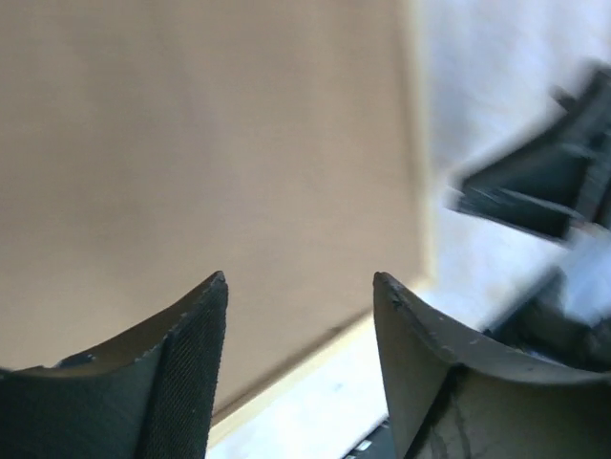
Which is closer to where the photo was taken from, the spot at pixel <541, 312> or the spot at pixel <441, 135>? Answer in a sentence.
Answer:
Comparing how far the spot at pixel <541, 312> and the spot at pixel <441, 135> are from the camera, the nearer is the spot at pixel <441, 135>.
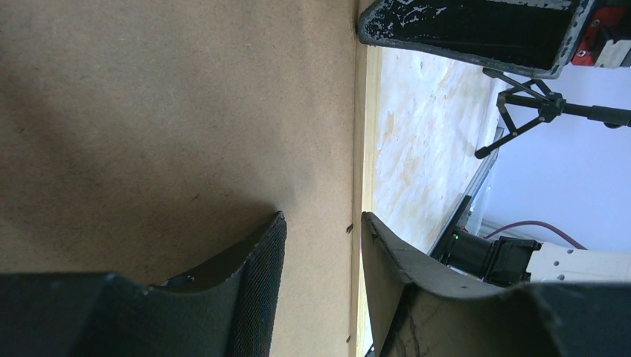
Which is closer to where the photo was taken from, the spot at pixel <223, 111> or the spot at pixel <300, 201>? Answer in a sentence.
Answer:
Comparing how far the spot at pixel <223, 111> and the spot at pixel <300, 201> are from the camera, the nearer is the spot at pixel <223, 111>.
